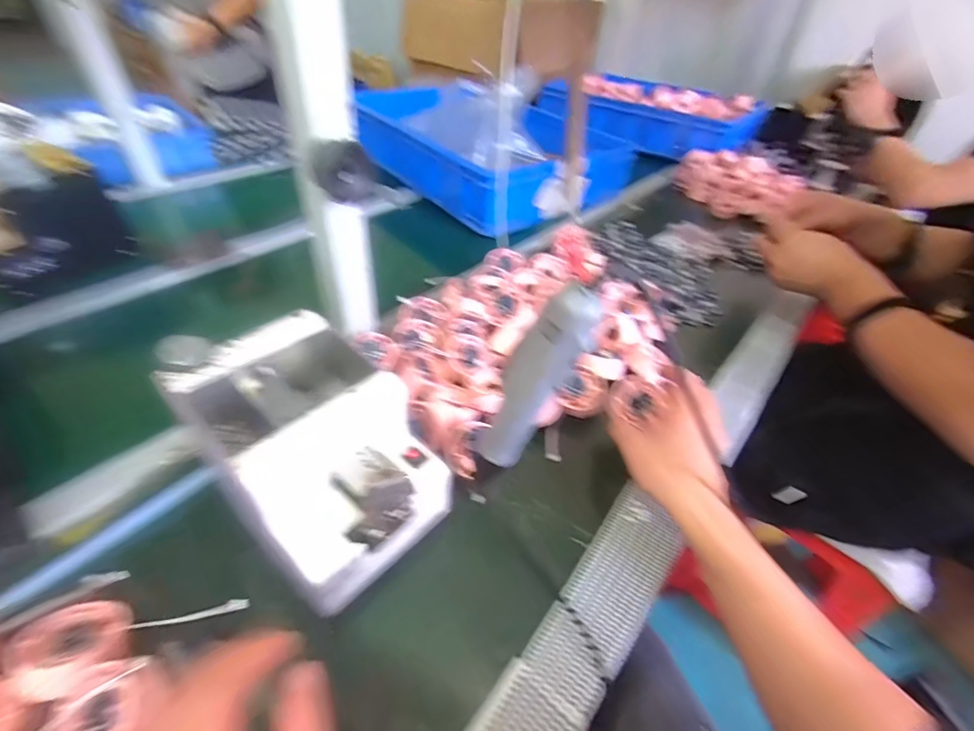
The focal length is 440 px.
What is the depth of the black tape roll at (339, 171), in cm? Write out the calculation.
Opposite edges: (312, 171), (376, 171)
Physical size ≈ 5.9 cm
Size in pixels = 376 - 312 = 64 px
Distance = focal length × physical size / size in pixels = 440 × 5.9 / 64 = 40.6 cm
